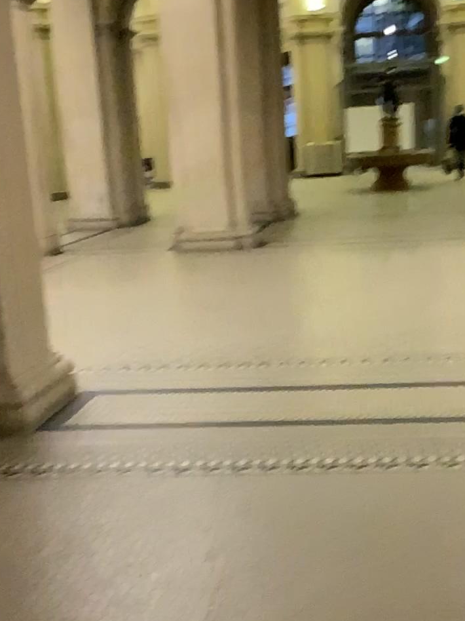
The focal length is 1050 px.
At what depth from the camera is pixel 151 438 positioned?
4.87m

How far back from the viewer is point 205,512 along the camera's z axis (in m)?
3.89

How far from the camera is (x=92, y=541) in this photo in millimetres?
3669

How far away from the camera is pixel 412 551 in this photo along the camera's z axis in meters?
3.41

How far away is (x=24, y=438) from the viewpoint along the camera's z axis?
5.01 metres
